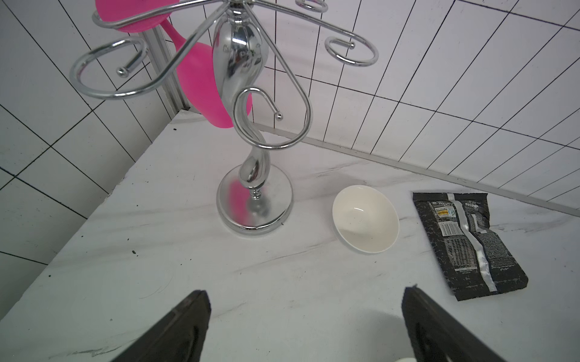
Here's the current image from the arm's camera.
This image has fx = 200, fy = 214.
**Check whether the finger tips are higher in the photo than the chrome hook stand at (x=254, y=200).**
no

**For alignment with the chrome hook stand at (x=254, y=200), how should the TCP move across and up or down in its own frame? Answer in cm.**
left by 8.7; down by 11.7

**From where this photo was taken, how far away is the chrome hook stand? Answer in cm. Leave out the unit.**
38.9

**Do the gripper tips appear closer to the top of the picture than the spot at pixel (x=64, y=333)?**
yes

